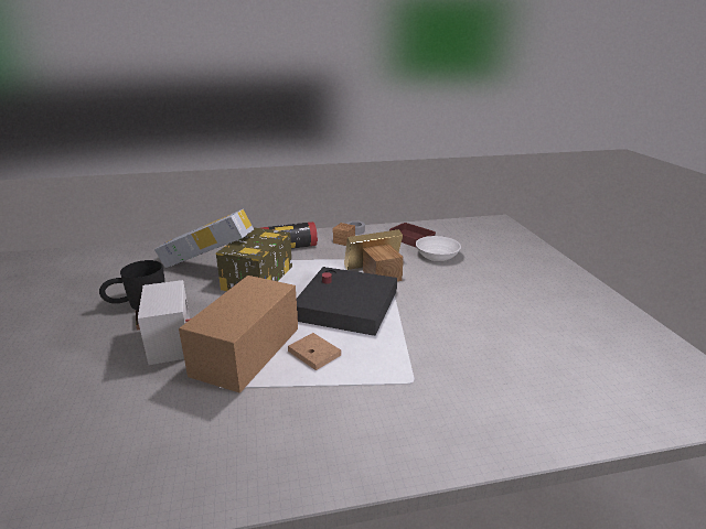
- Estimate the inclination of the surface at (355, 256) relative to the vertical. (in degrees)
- approximately 17 degrees
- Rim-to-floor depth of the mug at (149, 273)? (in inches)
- approximately 3 in
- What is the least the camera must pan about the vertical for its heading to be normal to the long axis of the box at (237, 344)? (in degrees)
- approximately 68 degrees
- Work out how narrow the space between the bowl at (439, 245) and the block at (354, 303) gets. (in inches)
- approximately 6 in
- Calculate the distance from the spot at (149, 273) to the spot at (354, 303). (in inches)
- approximately 16 in
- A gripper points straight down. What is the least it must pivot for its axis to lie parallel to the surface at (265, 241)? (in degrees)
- approximately 90 degrees
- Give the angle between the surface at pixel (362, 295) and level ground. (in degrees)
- approximately 0 degrees
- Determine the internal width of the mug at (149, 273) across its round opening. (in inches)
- approximately 3 in
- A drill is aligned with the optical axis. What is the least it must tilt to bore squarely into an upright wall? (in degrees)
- approximately 26 degrees
